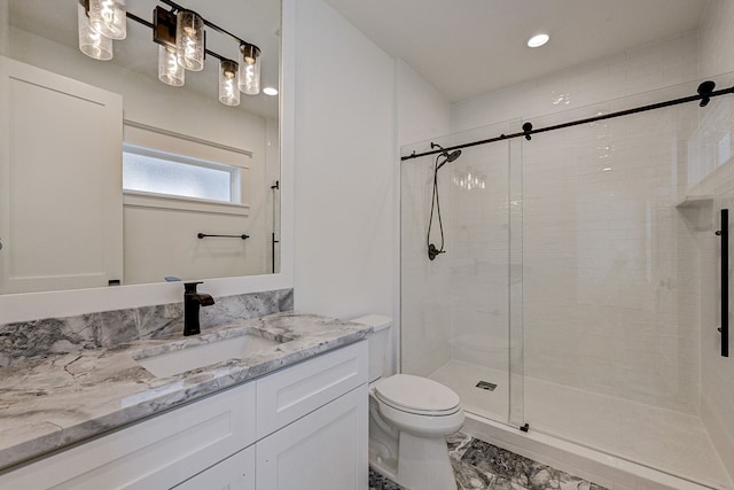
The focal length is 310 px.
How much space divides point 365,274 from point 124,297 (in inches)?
51.9

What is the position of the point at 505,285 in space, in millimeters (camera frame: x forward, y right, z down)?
(2484, 1109, 322)

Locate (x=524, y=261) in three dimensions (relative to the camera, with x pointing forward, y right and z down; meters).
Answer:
(2.65, 1.35, 0.14)

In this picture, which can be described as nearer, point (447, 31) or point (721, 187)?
point (721, 187)

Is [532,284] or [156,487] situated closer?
[156,487]

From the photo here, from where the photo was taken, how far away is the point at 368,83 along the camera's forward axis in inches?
83.8

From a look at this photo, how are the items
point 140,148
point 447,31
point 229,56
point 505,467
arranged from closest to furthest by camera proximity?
1. point 140,148
2. point 229,56
3. point 505,467
4. point 447,31

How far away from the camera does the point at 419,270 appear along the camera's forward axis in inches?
100

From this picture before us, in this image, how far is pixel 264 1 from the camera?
152cm

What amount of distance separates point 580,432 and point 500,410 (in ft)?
1.45

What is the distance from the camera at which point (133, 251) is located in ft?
3.71

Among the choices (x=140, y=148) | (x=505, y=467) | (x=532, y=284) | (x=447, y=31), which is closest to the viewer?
(x=140, y=148)

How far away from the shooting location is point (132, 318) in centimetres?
109

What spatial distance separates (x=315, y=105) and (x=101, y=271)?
1290 mm

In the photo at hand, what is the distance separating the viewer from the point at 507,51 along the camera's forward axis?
225cm

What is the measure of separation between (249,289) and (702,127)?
2693 mm

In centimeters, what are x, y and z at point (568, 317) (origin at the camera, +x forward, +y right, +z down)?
(247, 161, 58)

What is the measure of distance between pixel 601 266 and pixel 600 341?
564 millimetres

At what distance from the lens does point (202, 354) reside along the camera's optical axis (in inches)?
45.1

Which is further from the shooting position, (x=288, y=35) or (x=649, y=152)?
(x=649, y=152)

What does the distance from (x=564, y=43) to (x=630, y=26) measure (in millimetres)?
357

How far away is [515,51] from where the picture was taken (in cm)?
225

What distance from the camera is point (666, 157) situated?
2.07 metres
